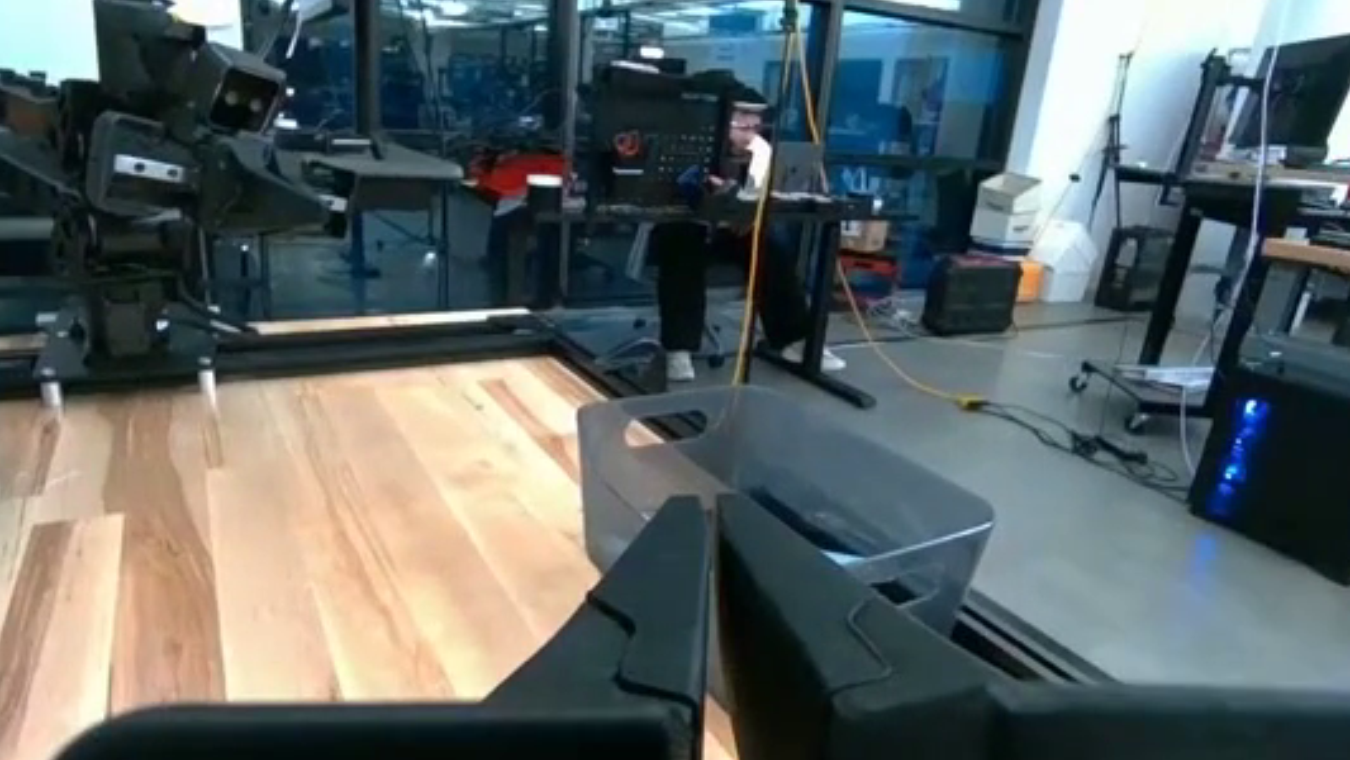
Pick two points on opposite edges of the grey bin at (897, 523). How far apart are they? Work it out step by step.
Actual span ≈ 20.6 cm
Edges: (580, 461), (986, 534)
Apparent span = √((986 - 580)² + (534 - 461)²) = 413 px
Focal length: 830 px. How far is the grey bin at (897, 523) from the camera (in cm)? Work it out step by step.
Distance = focal length · actual span / apparent span = 830 · 20.6 / 413 = 41.4 cm
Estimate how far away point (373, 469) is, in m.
0.559
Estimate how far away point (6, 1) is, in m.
2.319
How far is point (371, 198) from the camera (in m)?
1.108
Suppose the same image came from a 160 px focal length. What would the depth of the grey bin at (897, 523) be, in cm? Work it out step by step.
Distance = focal length · actual span / apparent span = 160 · 20.6 / 413 = 8.0 cm
